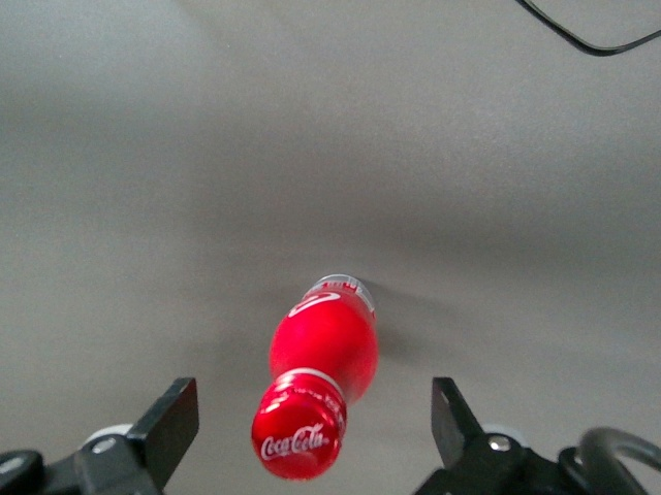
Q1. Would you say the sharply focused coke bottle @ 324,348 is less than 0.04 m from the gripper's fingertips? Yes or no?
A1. yes

